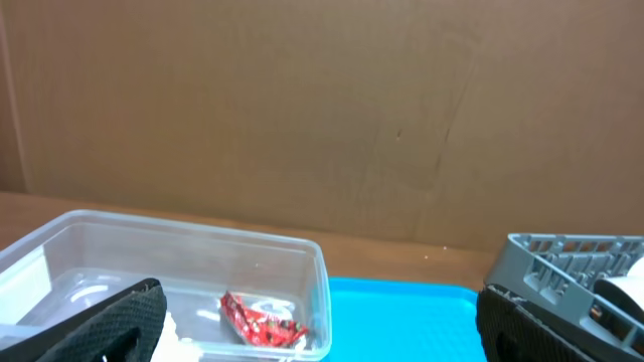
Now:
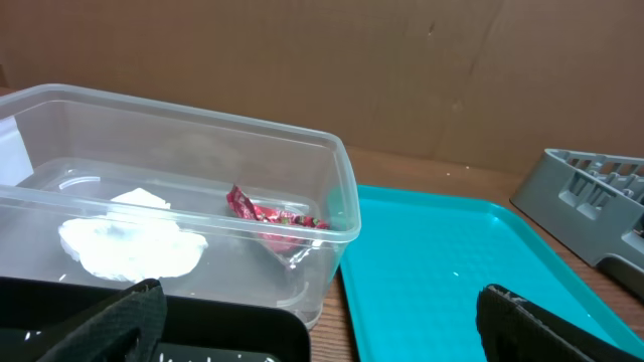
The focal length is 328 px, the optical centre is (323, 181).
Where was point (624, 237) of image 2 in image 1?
[582, 322]
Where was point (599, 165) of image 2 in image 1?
[561, 245]
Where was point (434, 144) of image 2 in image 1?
[411, 228]
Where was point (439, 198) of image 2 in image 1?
[414, 286]
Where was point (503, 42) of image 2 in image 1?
[462, 142]
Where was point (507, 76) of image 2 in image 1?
[470, 168]
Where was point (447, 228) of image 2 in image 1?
[422, 318]
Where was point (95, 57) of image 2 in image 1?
[107, 165]
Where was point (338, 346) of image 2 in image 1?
out of view
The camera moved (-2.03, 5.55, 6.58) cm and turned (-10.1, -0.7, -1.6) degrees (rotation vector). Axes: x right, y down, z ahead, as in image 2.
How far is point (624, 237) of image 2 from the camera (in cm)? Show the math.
Match in image 1: (582, 322)
Lens distortion: small
Corrected for the turn = (582, 322) rotated by (10.1, 0.7, 1.6) degrees = (570, 265)
Parallax in x = 570 - 624 = -54 px
Pixels from centre = 570 - 323 = 247 px
Depth = (focal length · move right - pixels from centre · move ahead) / parallax = (328 · (-2.03) - 247 · 6.58) / (-54) = (-665.84 - 1625.26) / (-54) = -2291.1 / (-54) = 42.4 cm
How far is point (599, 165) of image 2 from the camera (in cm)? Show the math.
Match in image 1: (561, 245)
Lens distortion: small
Corrected for the turn = (561, 245) rotated by (10.1, 0.7, 1.6) degrees = (561, 193)
Parallax in x = 561 - 599 = -38 px
Pixels from centre = 561 - 323 = 238 px
Depth = (focal length · move right - pixels from centre · move ahead) / parallax = (328 · (-2.03) - 238 · 6.58) / (-38) = (-665.84 - 1566.04) / (-38) = -2231.88 / (-38) = 58.7 cm
